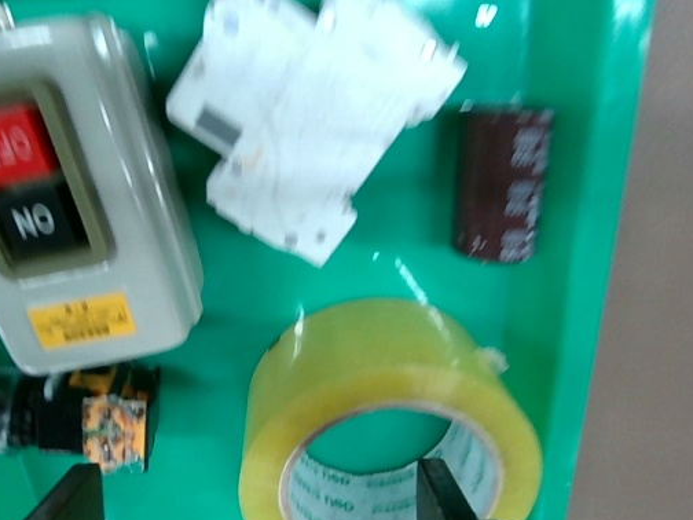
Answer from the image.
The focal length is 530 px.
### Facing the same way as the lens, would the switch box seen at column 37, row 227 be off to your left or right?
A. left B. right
A.

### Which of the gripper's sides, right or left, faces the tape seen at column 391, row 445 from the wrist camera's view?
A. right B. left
A.

